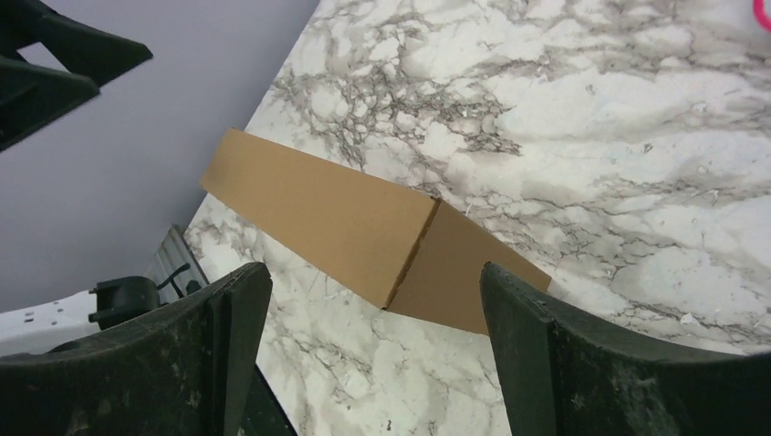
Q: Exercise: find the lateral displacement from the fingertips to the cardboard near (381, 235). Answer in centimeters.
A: Probably 0.2 centimetres to the right.
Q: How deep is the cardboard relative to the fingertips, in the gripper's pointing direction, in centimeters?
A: Around 4.3 centimetres forward.
